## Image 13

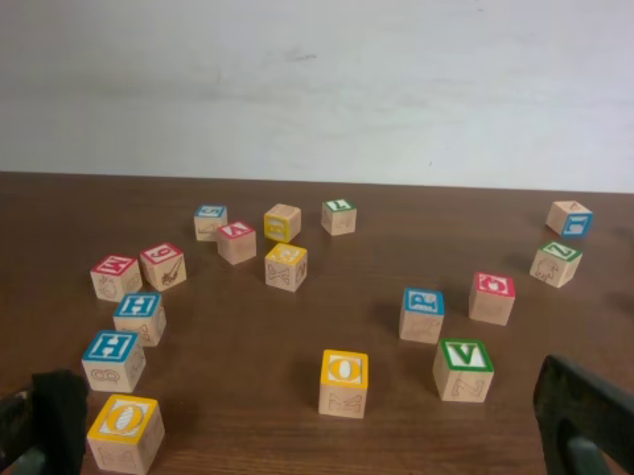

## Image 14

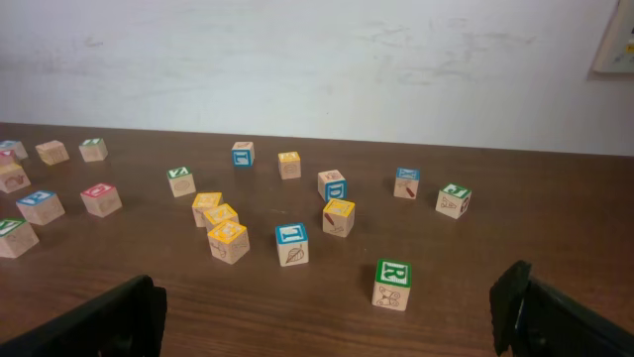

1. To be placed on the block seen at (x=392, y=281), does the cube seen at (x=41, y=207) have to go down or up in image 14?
down
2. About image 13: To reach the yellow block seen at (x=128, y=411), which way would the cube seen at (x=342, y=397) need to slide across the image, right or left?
left
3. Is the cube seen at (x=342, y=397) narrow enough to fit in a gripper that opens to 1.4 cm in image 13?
No
